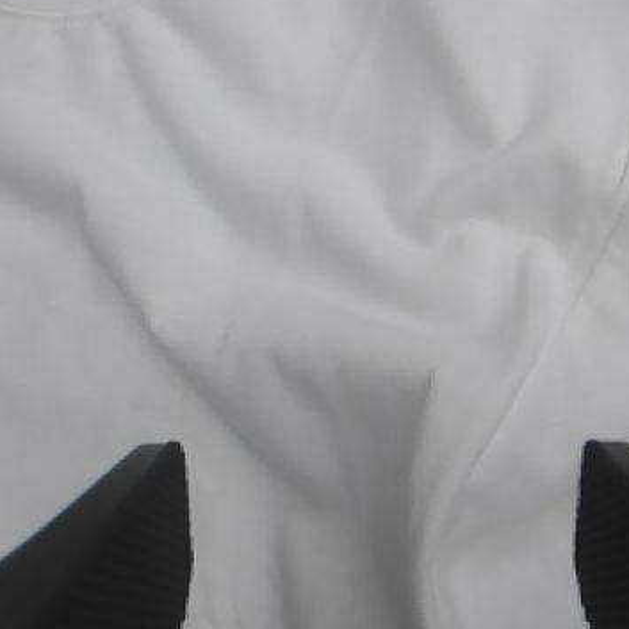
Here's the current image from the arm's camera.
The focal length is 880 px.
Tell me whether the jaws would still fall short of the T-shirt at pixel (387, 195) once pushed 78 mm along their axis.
Yes
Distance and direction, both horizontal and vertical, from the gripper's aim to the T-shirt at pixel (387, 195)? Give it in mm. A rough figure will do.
4 mm to the right / 1 mm up
